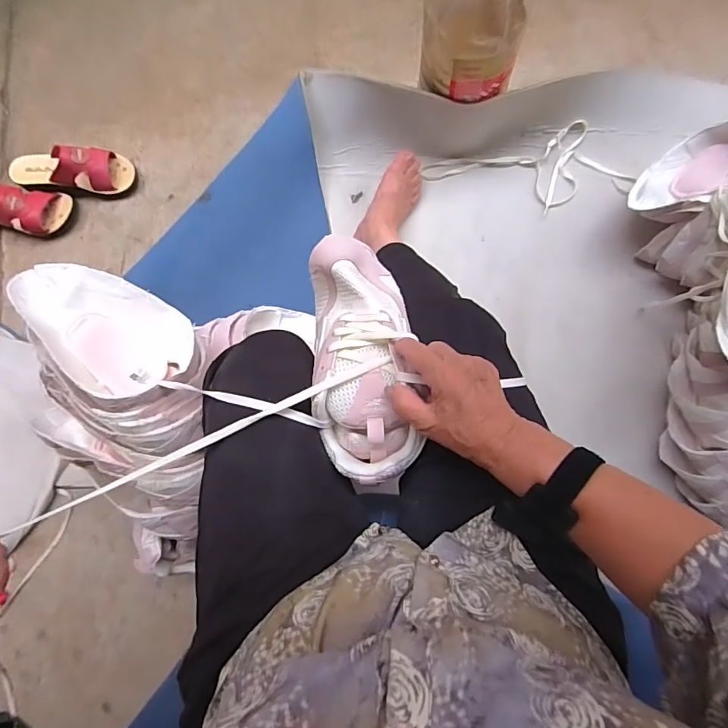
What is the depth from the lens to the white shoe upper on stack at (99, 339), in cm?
54.8
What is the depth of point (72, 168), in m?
0.81
